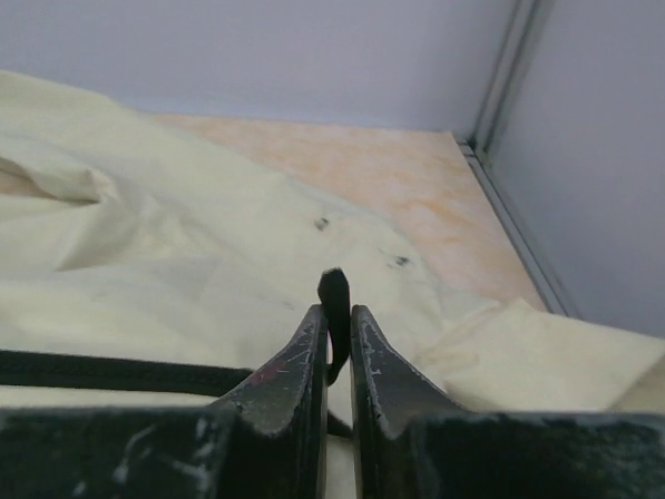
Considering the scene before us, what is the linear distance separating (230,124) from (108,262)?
263mm

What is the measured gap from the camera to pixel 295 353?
0.338ft

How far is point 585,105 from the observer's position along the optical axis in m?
0.415

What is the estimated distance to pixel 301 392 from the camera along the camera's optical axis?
0.082 m

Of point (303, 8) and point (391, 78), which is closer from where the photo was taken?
point (303, 8)

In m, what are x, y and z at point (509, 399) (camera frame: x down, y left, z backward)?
(0.082, -0.098, -0.259)

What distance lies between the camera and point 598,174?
39.6 cm

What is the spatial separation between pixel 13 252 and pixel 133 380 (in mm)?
141

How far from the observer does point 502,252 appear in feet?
1.403

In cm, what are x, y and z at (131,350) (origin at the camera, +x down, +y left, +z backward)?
(5.8, 11.6, -28.4)

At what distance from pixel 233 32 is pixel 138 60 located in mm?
109

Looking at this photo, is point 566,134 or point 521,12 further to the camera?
point 521,12

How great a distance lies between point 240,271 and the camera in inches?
13.41

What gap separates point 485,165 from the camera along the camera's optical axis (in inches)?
22.28

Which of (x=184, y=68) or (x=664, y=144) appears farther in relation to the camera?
(x=184, y=68)

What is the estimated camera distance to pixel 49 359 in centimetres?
27.9

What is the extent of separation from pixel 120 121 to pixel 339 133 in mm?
230
